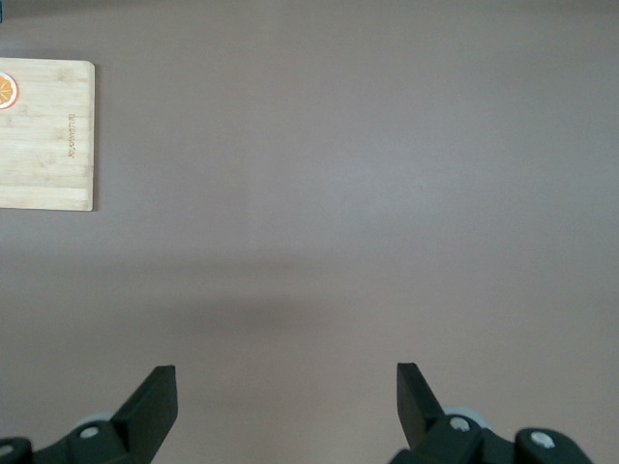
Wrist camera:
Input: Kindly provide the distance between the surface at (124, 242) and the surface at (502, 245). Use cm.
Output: Approximately 61.7 cm
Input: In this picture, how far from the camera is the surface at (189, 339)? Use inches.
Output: Approximately 24.5 in
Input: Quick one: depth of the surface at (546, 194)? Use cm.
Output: Approximately 59.2 cm
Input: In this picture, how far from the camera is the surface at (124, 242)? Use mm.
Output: Approximately 618 mm
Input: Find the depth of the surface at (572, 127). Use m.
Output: Approximately 0.585 m
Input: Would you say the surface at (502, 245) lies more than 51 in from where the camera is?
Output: No
